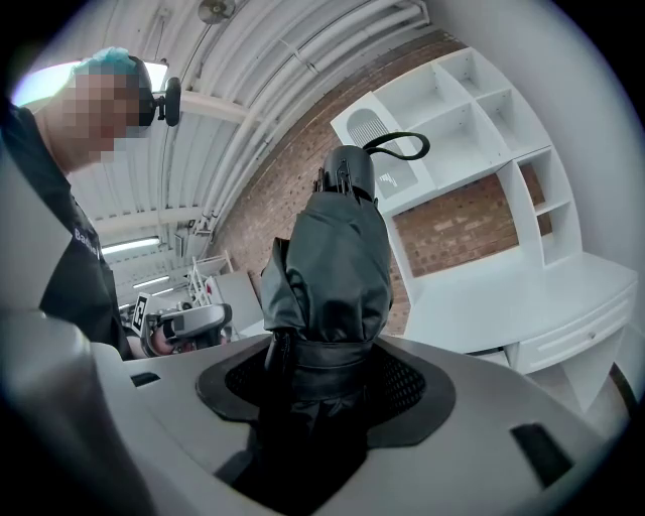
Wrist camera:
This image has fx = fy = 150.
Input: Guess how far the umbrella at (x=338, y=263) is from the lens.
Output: Estimated at 8.0 cm.
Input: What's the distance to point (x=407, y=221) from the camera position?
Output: Close to 91.6 cm.
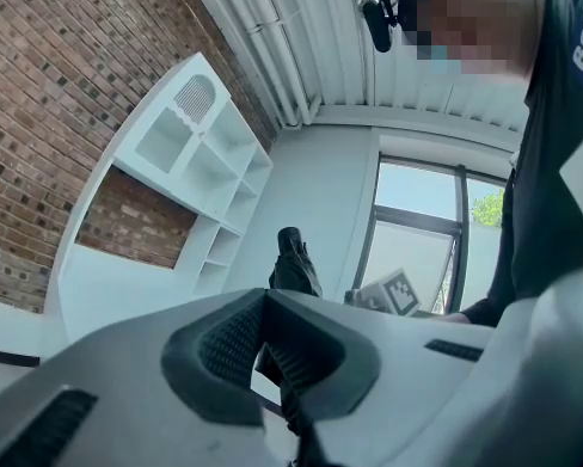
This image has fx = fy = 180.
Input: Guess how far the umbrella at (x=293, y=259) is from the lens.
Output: Estimated at 24.8 cm.
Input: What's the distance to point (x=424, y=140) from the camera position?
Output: Close to 155.6 cm.
